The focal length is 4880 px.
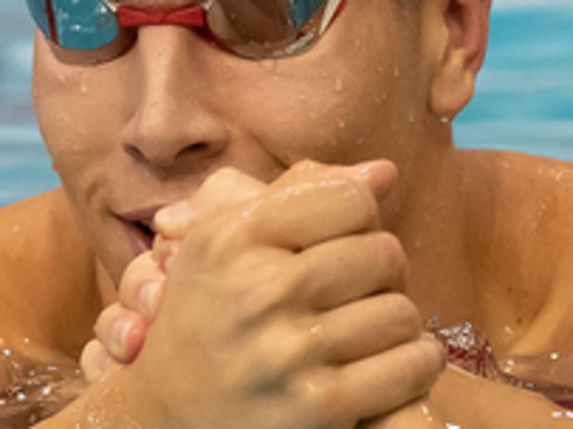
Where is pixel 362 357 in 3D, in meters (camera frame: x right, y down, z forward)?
(0.10, 0.18, 6.26)

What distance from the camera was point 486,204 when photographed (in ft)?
27.3

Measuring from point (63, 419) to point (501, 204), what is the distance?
5.96 feet

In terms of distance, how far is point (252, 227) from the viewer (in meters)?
6.20

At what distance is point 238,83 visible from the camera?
23.3 feet

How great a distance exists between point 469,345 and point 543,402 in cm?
136

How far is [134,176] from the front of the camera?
715 centimetres

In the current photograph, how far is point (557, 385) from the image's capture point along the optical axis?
25.8 feet

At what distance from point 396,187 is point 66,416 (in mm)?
1070

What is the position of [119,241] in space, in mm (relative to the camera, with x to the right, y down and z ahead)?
(-251, 41, 7367)

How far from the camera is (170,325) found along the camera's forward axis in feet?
20.8

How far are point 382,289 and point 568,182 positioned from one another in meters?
2.14

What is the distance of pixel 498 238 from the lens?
329 inches

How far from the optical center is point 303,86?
7.16 m

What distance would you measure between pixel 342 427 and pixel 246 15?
3.20ft

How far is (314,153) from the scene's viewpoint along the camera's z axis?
723 cm

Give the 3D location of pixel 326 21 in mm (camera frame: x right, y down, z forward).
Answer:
(58, -284, 7172)
